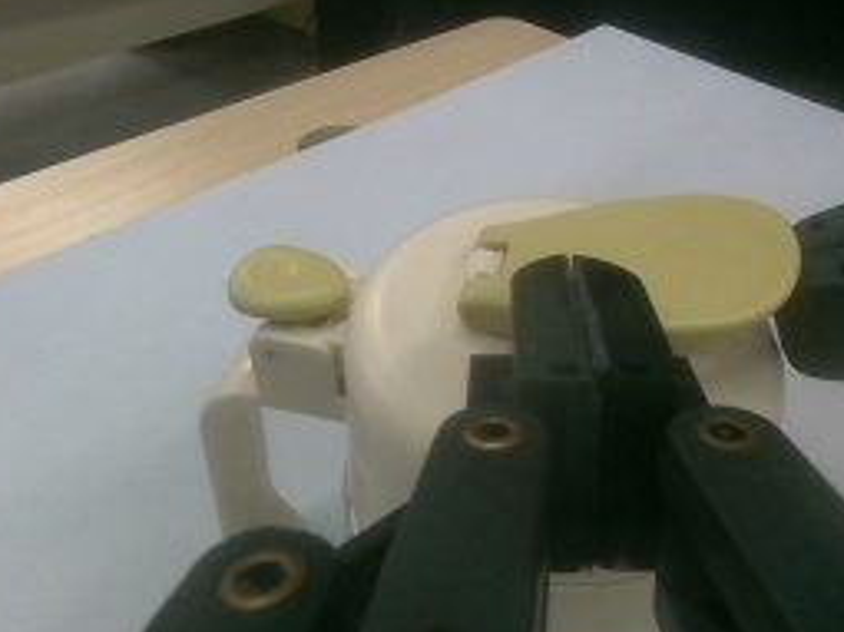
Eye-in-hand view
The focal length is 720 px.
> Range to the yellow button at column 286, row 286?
13.2 centimetres
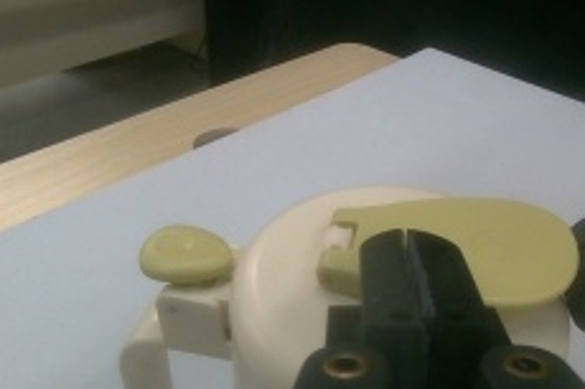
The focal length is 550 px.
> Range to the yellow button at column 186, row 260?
13.1 centimetres
